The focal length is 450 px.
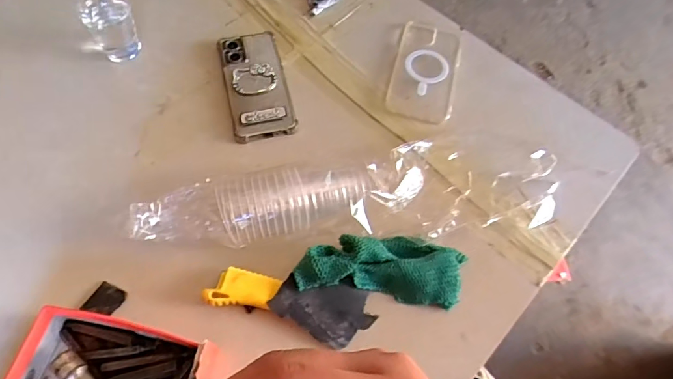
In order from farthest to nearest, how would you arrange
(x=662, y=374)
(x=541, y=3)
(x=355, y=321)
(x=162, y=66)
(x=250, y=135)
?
(x=541, y=3) > (x=662, y=374) > (x=162, y=66) > (x=250, y=135) > (x=355, y=321)

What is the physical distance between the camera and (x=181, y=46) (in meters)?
0.60

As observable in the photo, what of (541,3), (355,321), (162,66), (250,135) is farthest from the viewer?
(541,3)

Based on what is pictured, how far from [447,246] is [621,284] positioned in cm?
66.3

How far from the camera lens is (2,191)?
0.48m

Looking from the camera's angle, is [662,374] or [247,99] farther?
[662,374]

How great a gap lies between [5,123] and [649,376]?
1120 mm

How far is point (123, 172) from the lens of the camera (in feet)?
1.66

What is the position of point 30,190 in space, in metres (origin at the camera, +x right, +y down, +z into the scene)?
(-0.331, 0.001, 0.487)

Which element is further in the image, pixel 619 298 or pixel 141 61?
pixel 619 298

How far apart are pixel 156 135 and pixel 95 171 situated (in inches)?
3.06

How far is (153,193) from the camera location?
1.635ft

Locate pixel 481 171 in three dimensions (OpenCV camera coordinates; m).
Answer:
(0.160, -0.020, 0.495)

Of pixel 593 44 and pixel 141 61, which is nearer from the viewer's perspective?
pixel 141 61

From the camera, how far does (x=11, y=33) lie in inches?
22.98

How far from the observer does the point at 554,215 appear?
505 mm

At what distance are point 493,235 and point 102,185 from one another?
434mm

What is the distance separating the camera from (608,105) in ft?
4.10

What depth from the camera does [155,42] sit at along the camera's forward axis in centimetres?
60.2

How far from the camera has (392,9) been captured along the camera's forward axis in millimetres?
657

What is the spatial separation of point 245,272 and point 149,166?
18.1 centimetres

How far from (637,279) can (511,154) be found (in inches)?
25.50

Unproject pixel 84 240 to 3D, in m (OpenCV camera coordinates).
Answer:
(-0.262, 0.053, 0.468)
